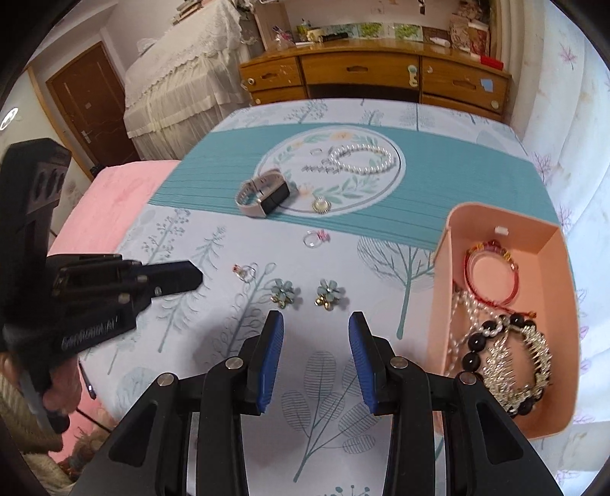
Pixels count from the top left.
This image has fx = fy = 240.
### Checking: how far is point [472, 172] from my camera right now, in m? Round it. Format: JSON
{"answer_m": 0.24}

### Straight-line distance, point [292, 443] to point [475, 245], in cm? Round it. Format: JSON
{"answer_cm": 23}

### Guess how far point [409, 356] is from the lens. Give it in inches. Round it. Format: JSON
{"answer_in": 6}

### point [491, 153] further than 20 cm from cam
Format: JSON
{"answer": true}

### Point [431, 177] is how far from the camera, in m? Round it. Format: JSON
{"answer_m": 0.24}

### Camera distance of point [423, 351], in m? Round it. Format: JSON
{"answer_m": 0.15}

